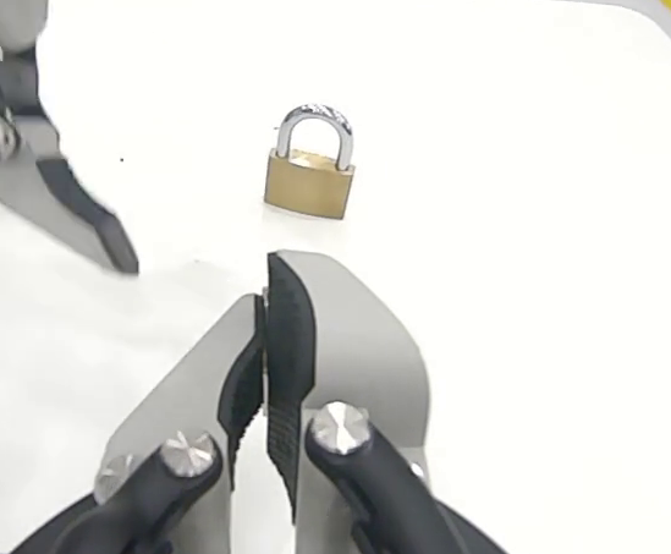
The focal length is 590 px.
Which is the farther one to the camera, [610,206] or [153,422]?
[610,206]

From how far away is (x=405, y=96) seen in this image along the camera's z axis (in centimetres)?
41.1

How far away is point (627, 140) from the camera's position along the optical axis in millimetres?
420

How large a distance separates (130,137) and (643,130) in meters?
0.34

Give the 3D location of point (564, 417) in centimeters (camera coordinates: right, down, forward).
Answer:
(9.6, 5.9, 26.5)

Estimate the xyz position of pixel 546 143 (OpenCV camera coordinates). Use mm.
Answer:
(133, -86, 400)

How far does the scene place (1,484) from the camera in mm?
194

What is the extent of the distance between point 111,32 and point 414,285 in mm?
297

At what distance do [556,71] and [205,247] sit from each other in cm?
31.7

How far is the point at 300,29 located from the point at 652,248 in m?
0.28

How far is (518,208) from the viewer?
0.35 meters

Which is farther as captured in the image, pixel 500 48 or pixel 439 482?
pixel 500 48

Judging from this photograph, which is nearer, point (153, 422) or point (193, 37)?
point (153, 422)

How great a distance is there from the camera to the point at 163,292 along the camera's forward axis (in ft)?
0.88

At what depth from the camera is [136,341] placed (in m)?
0.25

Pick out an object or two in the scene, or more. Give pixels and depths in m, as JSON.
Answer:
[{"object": "padlock", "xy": [312, 180], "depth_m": 0.308}]

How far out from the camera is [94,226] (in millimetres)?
166

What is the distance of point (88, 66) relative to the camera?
378 millimetres
